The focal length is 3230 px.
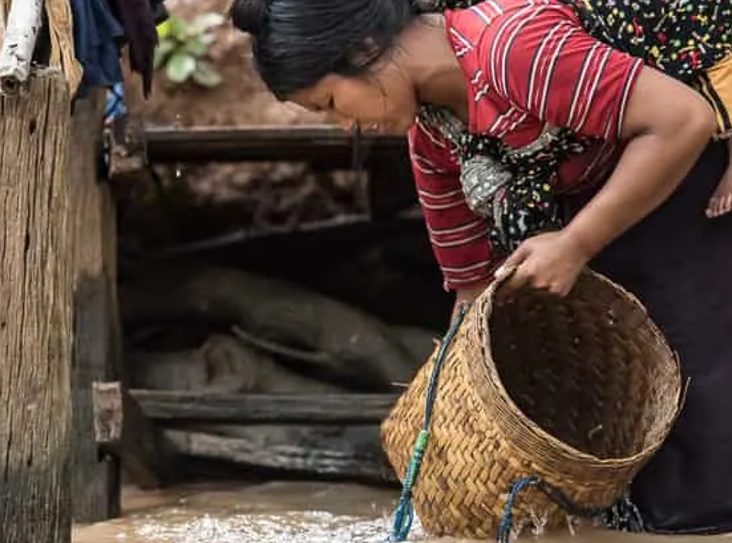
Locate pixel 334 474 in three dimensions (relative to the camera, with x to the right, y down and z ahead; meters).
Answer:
(-0.11, 0.67, 10.70)

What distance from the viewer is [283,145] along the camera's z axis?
10618mm

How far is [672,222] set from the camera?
7266mm

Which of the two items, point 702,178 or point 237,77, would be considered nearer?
point 702,178

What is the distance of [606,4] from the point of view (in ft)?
22.0

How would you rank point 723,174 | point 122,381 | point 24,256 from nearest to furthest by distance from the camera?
1. point 24,256
2. point 723,174
3. point 122,381

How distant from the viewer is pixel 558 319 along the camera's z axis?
7.77 meters

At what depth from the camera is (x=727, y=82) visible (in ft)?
23.1

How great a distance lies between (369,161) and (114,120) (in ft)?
8.26

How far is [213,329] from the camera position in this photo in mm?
12129

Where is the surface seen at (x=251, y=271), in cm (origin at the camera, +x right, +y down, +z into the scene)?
(-43, 0, 1227)

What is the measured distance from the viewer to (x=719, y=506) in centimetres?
736

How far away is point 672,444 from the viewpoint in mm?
7397

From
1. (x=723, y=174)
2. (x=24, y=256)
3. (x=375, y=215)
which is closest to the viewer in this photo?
(x=24, y=256)

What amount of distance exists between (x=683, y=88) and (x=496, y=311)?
1.32 metres

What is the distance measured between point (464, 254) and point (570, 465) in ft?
3.62

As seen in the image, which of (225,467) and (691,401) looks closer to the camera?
(691,401)

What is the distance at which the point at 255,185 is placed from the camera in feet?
42.8

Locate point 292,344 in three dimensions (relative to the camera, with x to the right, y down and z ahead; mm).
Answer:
(-268, 268, 11832)

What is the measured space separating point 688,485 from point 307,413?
9.33 ft

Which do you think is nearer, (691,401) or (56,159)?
(56,159)

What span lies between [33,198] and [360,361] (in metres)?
5.41

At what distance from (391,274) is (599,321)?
16.8 ft
